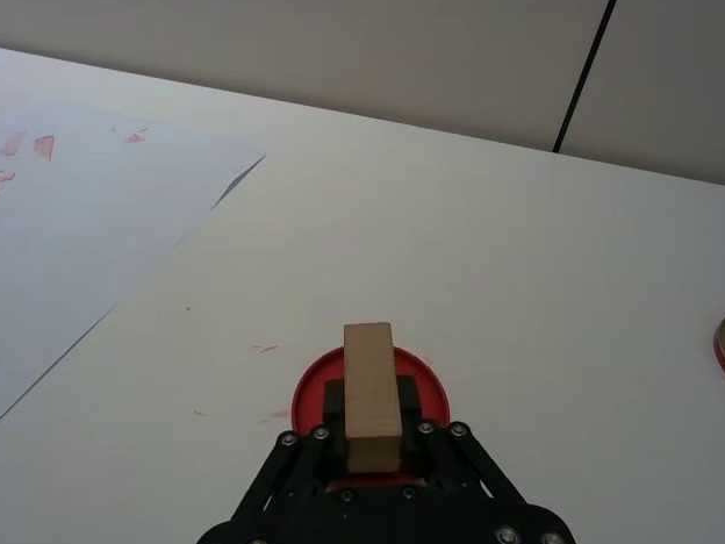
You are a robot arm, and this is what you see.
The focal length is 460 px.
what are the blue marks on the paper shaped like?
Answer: the marks on the paper are actually red, not blue, and they're just rough smudges and patches.
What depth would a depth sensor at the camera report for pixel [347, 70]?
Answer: 35.7 centimetres
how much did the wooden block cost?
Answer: can't tell from the photo
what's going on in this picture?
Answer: a black gripper is holding a wooden block over a round red dish on a white table, with a marked sheet of white paper off to the left.
